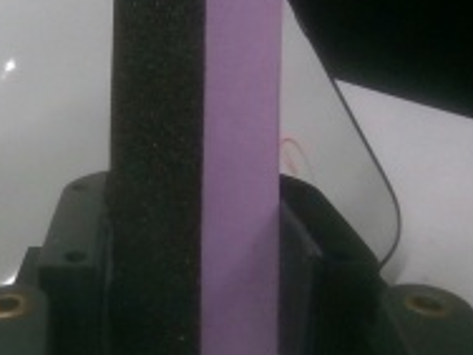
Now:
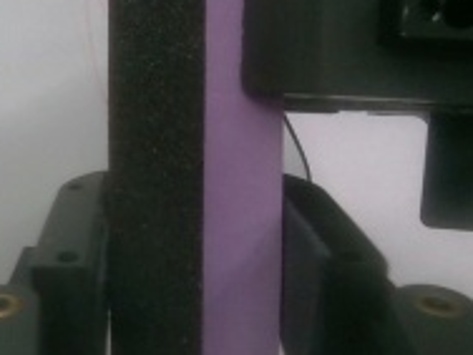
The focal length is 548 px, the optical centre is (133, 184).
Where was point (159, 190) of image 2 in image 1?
moved
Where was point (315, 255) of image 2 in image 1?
on the gripper
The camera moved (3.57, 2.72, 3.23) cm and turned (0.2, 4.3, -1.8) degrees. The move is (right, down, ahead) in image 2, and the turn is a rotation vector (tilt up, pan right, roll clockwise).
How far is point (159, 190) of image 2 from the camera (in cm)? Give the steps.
Same point in image 1: it moved, so can't triangulate
Depth: about 8.0 cm
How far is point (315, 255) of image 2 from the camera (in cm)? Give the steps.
Same point in image 1: it moves with the camera, so can't triangulate
Depth: about 7.2 cm
